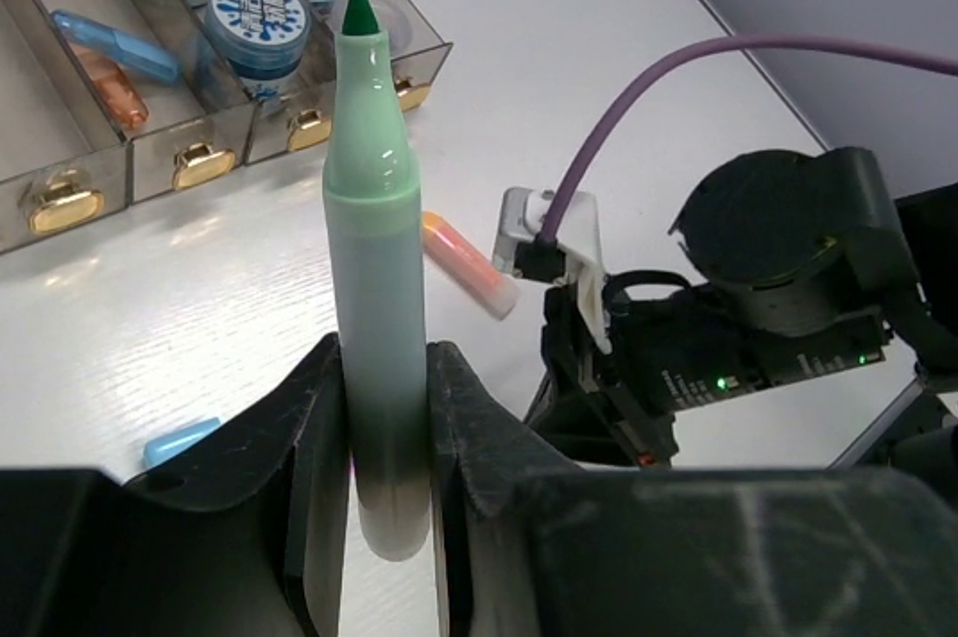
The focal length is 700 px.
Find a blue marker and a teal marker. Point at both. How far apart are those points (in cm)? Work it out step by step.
Blue marker: at (136, 54), depth ≈ 43.8 cm
Teal marker: at (371, 179), depth ≈ 9.6 cm
Offset in the image plane ≈ 21.2 cm
Depth offset = 43.8 - 9.6 = 34.2 cm
Distance = √(offset in the image plane² + depth offset²) = √(21.2² + 34.2²) = 40.2 cm
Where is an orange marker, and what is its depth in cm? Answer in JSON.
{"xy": [136, 117], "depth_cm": 44.0}
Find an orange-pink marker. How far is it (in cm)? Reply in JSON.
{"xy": [443, 242], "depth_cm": 47.9}
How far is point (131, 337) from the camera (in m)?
0.39
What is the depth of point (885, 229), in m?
0.24
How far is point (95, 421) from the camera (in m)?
0.36
